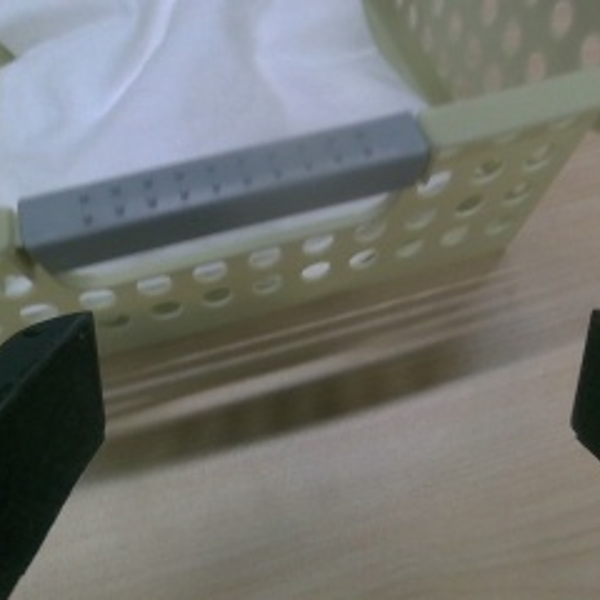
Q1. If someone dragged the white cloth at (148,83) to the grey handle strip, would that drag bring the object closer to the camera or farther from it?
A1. closer

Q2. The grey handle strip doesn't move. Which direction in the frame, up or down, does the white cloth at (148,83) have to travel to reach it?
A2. down

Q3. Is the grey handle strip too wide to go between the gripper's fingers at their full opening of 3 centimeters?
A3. no

